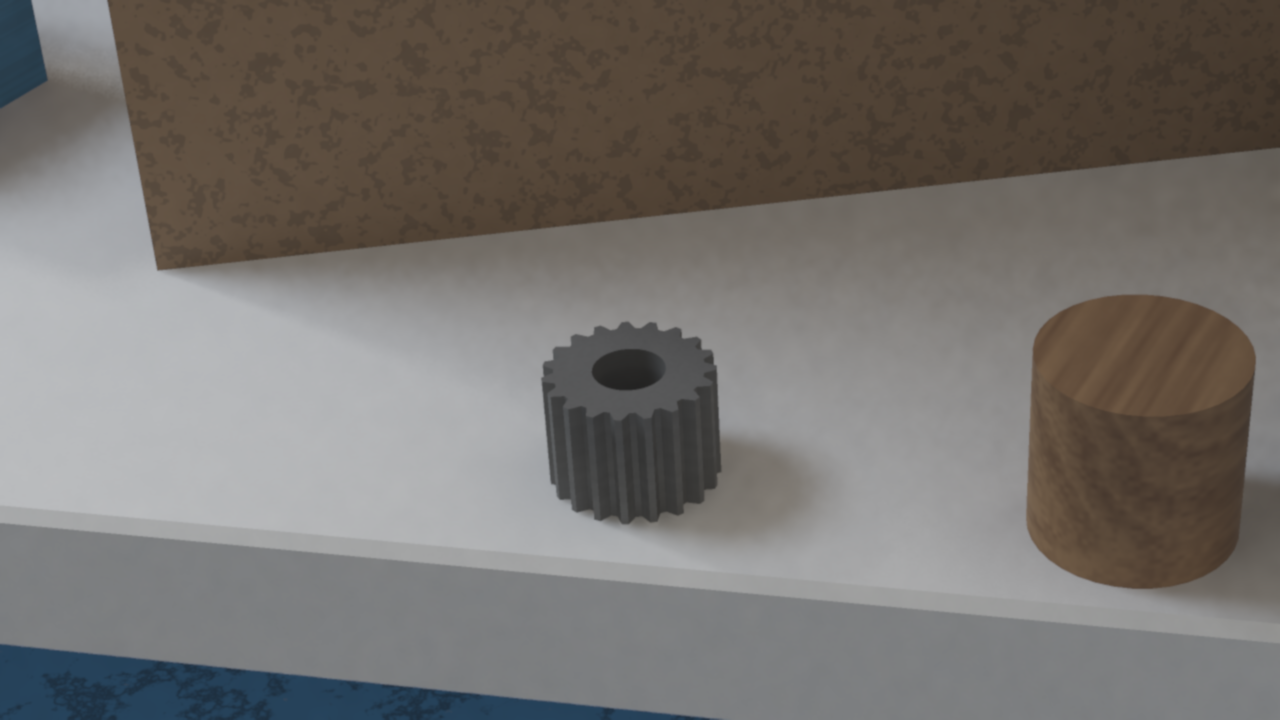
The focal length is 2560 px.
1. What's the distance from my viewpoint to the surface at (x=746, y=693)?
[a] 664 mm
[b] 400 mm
b
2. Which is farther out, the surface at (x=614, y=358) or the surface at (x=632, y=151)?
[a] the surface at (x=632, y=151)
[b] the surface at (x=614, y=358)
a
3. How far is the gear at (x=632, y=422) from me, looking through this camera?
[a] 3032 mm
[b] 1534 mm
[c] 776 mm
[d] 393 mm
d
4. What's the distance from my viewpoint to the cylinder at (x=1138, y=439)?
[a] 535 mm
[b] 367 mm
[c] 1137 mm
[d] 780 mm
b
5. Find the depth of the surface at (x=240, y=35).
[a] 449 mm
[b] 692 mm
a
